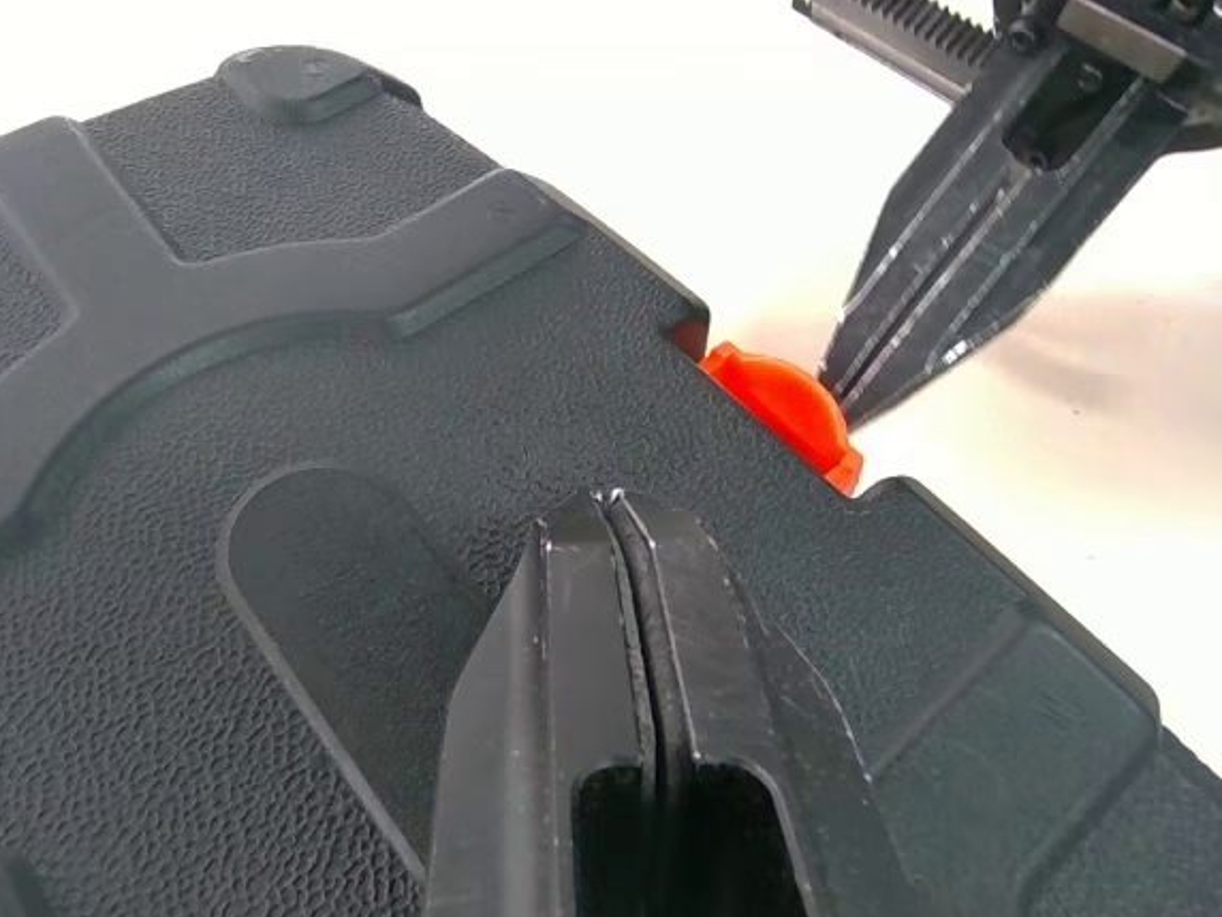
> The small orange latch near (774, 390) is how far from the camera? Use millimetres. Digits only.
128
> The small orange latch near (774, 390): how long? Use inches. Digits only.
1.1
